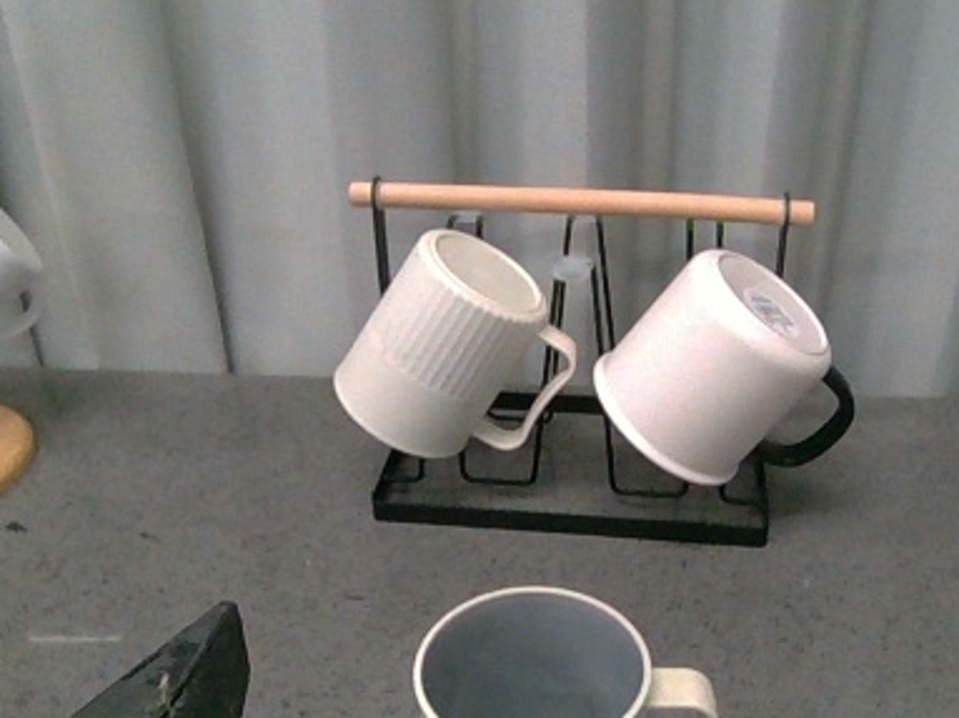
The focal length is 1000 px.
> If I wanted my jaws lined up with the cup at (444, 341), how far would I slide sideways? Answer in a sentence.
That's 6.4 centimetres left.
> Where do I need to move, side to side and up and down, to be pointing at the mug at (539, 681)? Tell me briefly.
About 1.5 centimetres left and 23.2 centimetres down.
> How far forward along the tool axis does the cup at (444, 341) sit relative to the gripper's fingertips? Tell me briefly.
36.5 centimetres along the approach axis.
> What's the forward offset of the mug at (539, 681) from the fingertips along the tool axis? Answer in a sentence.
The mug at (539, 681) is 22.0 centimetres ahead.
